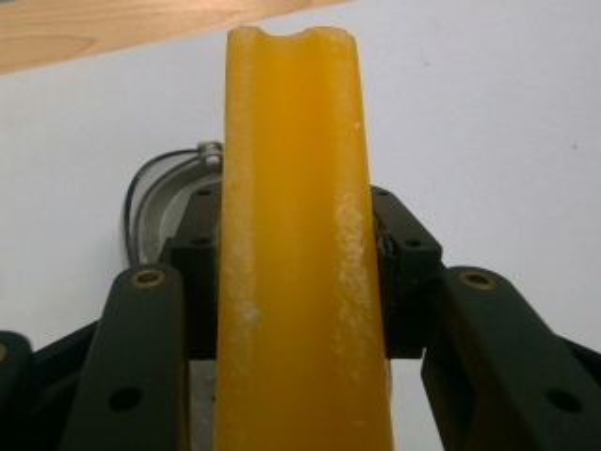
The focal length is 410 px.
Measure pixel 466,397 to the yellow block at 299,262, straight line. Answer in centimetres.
About 3.7 cm
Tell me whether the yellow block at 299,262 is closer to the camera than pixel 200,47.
Yes
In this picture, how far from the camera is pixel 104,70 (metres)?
About 0.213 m
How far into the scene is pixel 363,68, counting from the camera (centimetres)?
About 24.2 cm
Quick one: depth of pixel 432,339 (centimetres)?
About 8.3 cm
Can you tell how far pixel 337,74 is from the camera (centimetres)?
About 9.4 cm
